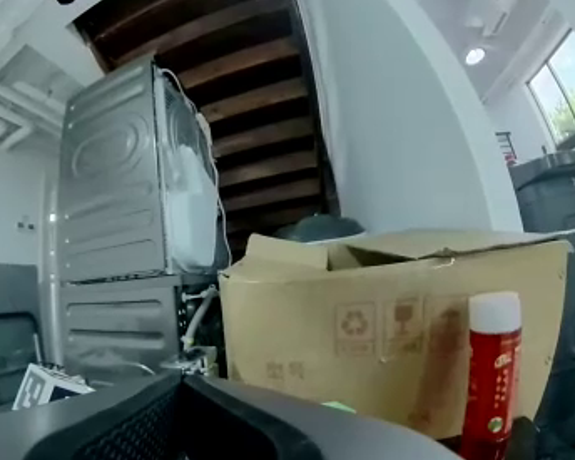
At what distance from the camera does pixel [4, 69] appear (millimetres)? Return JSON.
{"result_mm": 841}
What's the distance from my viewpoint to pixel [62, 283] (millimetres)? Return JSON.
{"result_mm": 619}
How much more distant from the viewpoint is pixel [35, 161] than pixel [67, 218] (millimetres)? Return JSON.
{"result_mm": 909}
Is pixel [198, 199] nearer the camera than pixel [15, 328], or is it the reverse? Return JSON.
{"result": "pixel [198, 199]"}
